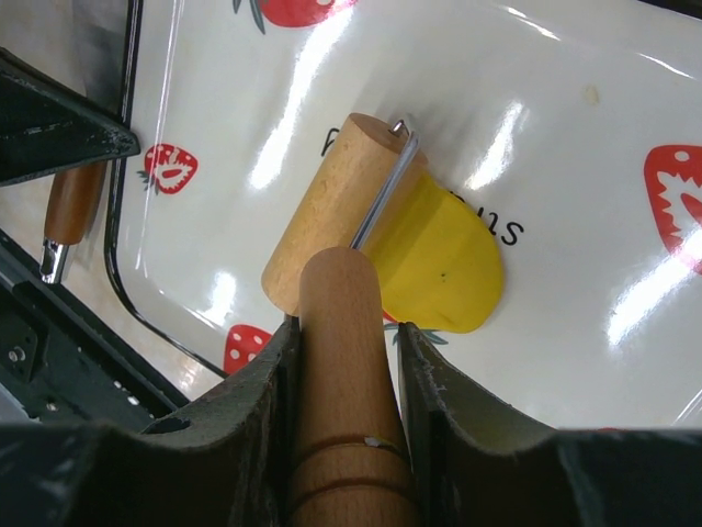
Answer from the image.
- what is distance between point column 497, row 242 and point column 72, row 369
Give it in cm.
- roughly 36.5 centimetres
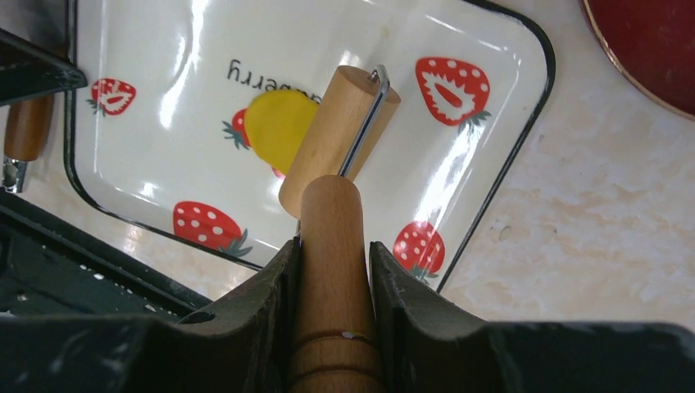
- what is distance between point column 673, row 21 and point column 216, row 173
Give it in cm.
- roughly 35.0 centimetres
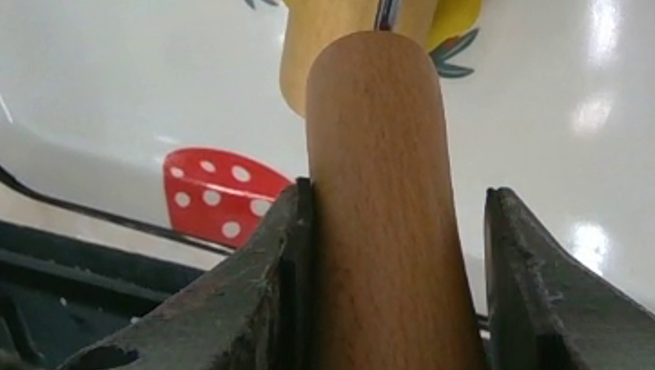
- what is distance between point column 358, row 155 and point column 349, row 146
Give it in cm.
- roughly 0.3 centimetres
